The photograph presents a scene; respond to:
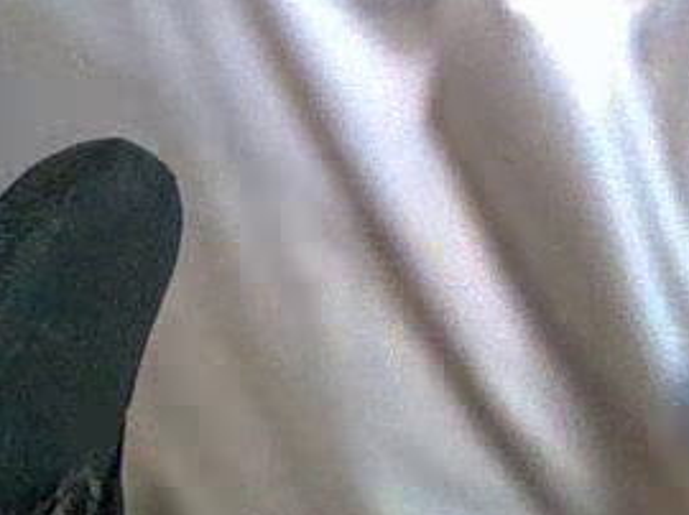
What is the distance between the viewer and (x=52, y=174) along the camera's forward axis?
0.295 ft

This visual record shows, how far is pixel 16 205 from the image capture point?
0.276 ft

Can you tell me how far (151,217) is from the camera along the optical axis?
0.10 meters

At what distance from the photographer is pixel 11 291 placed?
0.232 feet

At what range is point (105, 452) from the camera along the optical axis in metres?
0.09
